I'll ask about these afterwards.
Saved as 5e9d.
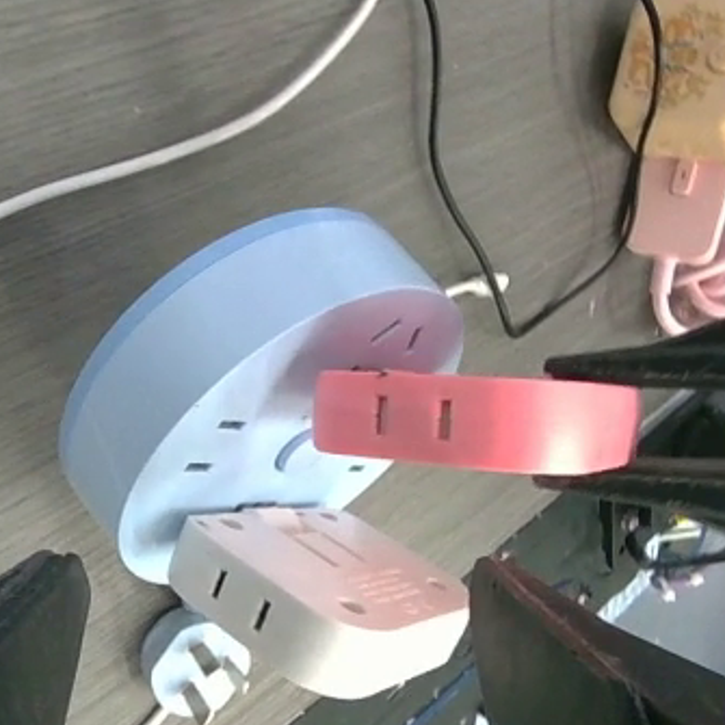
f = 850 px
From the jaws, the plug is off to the left as seen in the photo.
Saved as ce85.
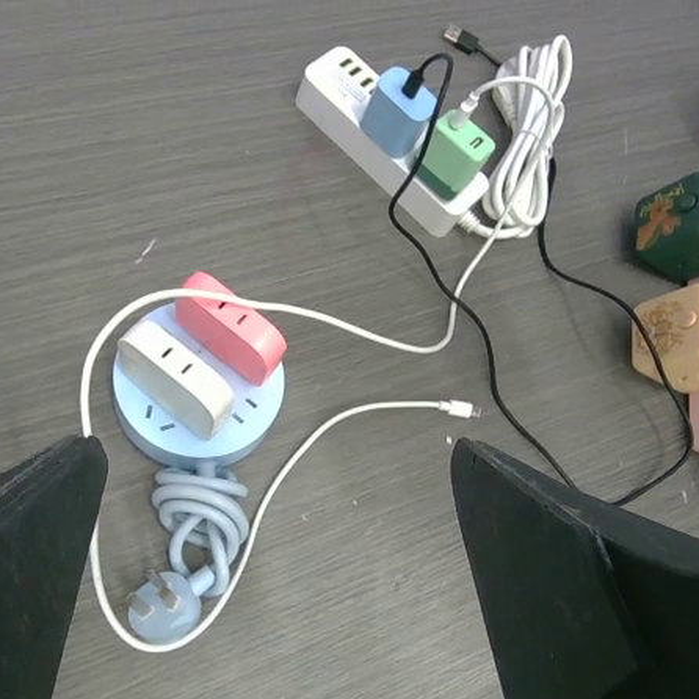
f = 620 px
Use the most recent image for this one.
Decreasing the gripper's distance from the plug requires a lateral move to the left.
